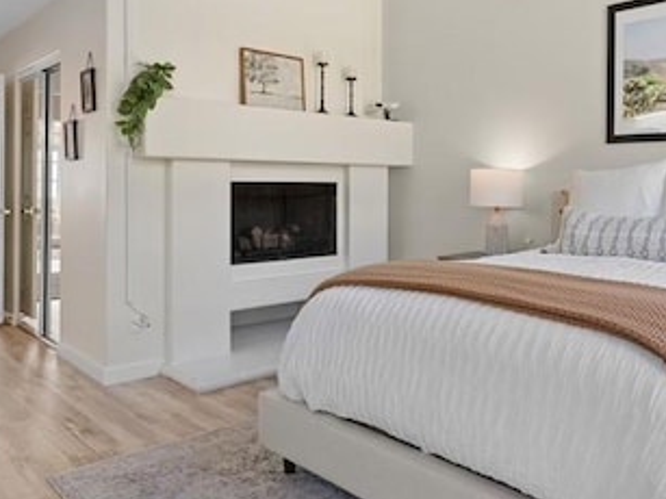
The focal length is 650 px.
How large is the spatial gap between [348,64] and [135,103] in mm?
1838

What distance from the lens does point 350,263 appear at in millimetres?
4801

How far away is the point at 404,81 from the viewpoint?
4904 mm

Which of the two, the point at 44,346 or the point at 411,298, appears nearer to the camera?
the point at 411,298

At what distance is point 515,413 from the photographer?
1678 millimetres

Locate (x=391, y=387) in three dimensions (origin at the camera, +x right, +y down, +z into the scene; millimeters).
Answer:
(188, 418, 2024)

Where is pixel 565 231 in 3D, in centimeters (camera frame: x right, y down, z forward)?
(118, -10, 319)

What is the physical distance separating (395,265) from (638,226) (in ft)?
4.01

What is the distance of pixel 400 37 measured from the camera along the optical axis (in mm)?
4925

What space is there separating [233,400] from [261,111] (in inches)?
68.3

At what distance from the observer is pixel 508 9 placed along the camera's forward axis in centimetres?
415

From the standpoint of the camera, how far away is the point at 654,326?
1.54 m

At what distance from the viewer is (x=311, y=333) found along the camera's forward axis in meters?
2.39

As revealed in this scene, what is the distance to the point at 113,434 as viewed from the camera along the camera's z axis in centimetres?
306

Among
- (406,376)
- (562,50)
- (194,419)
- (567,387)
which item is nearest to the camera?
(567,387)

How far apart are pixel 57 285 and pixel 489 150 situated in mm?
3200

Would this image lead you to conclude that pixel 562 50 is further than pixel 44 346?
No

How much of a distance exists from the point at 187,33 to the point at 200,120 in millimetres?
607

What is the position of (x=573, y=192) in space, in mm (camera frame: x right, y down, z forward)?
(1347, -324, 3478)

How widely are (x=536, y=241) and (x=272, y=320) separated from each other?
7.05 feet

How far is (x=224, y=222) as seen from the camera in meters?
4.05

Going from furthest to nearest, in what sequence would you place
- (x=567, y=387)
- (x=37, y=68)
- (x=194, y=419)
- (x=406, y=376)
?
(x=37, y=68) > (x=194, y=419) > (x=406, y=376) > (x=567, y=387)

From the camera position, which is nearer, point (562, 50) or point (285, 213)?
point (562, 50)
